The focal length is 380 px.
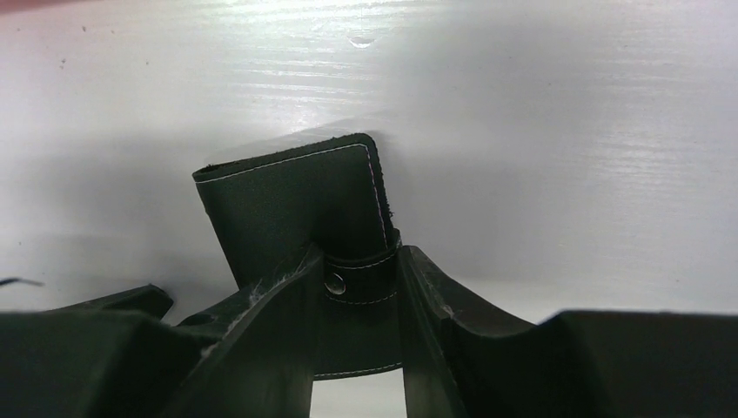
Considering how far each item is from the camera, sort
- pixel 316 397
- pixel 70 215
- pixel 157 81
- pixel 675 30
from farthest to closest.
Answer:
pixel 316 397 → pixel 70 215 → pixel 157 81 → pixel 675 30

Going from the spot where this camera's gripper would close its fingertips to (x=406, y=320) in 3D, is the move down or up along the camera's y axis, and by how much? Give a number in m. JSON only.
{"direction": "down", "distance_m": 0.020}

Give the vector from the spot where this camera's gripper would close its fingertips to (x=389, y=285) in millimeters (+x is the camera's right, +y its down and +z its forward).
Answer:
(12, 14, 5)

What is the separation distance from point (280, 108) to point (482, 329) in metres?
0.12

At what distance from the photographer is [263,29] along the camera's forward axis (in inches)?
5.37

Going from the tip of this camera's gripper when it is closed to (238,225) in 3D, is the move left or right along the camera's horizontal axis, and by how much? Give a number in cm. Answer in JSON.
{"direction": "left", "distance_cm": 5.0}

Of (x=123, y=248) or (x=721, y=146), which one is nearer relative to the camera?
(x=721, y=146)

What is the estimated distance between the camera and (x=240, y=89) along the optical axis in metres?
0.15

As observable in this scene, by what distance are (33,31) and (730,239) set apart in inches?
11.29

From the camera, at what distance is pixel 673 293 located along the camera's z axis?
0.523 feet

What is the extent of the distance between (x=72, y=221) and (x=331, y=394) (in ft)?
0.52

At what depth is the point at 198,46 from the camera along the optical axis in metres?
0.14

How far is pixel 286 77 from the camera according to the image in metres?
0.14

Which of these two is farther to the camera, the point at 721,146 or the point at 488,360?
the point at 721,146

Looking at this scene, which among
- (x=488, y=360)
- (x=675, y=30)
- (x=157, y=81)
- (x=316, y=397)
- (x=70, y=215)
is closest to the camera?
(x=488, y=360)

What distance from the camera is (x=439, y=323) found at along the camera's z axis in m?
0.07

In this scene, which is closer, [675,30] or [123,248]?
[675,30]

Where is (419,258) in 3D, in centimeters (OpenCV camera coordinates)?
(1.8, 1.7, 12.4)

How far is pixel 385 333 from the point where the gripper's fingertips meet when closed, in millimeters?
42

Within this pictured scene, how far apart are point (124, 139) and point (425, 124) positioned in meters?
0.13

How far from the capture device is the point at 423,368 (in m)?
0.09

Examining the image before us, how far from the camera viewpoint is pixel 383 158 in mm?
151

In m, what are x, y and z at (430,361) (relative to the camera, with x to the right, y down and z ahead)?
(0.014, 0.034, 0.082)

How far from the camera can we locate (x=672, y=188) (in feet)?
0.47

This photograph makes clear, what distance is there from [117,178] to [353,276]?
116 mm

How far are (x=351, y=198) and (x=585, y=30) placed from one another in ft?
0.33

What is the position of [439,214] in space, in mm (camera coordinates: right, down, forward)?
(31, 3, 157)
